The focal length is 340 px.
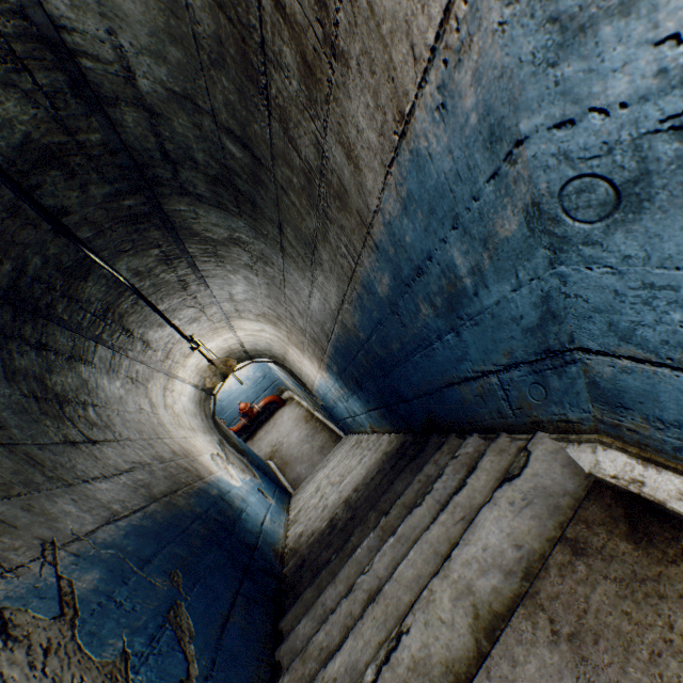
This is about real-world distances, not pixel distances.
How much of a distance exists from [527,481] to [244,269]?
2.40 metres

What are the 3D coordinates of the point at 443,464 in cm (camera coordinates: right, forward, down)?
(68, 227, 82)

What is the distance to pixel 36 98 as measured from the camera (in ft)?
4.10

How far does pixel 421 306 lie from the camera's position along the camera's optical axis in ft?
4.99

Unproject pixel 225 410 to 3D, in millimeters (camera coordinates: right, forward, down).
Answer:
(-3176, 9367, 1888)

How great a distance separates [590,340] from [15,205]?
2.27 meters

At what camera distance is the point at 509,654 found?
1.09 meters

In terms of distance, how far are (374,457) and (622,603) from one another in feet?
9.27

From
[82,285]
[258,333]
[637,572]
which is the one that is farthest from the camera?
[258,333]

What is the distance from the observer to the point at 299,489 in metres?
6.72

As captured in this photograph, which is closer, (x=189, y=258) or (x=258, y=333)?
(x=189, y=258)

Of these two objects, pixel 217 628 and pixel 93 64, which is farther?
pixel 217 628

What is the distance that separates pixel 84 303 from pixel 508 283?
2.40 metres

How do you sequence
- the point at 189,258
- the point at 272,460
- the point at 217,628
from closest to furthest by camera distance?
the point at 217,628, the point at 189,258, the point at 272,460

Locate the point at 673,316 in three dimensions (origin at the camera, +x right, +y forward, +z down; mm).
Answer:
(751, 771, -57)

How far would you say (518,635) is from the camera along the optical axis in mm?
1108

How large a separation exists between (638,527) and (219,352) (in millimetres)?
4534

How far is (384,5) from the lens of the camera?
75cm

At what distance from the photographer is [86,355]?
234cm

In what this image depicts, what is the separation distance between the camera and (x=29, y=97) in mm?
1236

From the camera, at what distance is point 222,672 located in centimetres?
151

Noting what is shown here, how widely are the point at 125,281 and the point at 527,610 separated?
271cm

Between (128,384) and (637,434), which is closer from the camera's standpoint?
(637,434)
